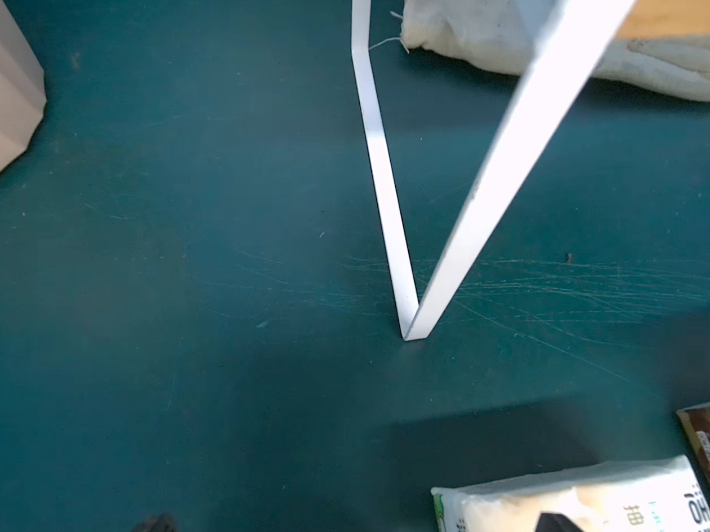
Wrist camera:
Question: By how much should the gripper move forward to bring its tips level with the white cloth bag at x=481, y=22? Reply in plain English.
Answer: 229 mm ahead.

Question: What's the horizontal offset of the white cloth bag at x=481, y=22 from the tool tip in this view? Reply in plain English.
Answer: 80 mm right to line up with the white cloth bag at x=481, y=22.

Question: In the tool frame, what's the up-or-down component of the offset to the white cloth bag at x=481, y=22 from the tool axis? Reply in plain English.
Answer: Looks like 125 mm up.

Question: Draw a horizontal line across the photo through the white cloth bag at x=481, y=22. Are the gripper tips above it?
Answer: No.

